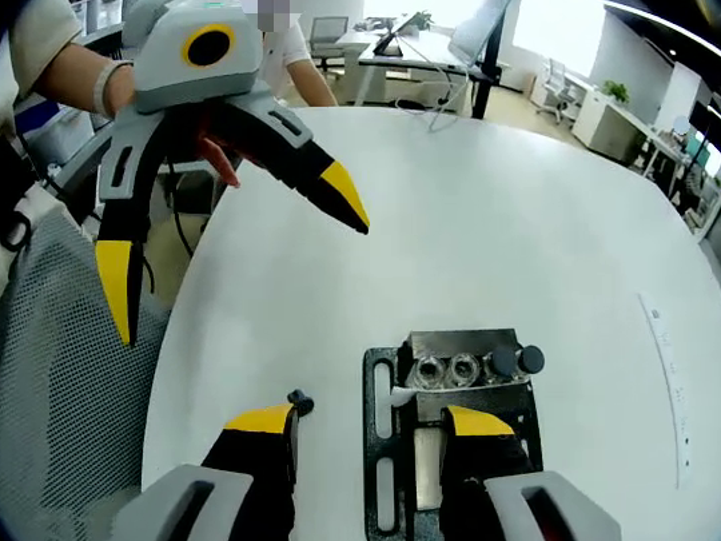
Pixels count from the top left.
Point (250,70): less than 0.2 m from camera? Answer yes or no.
Yes
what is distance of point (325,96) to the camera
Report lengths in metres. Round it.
Approx. 0.72 m
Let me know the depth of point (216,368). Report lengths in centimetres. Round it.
Approx. 20 cm
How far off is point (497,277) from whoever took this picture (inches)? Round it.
Approx. 10 in
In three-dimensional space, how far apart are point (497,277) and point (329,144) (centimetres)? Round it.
Approx. 31 cm
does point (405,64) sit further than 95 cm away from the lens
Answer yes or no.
No
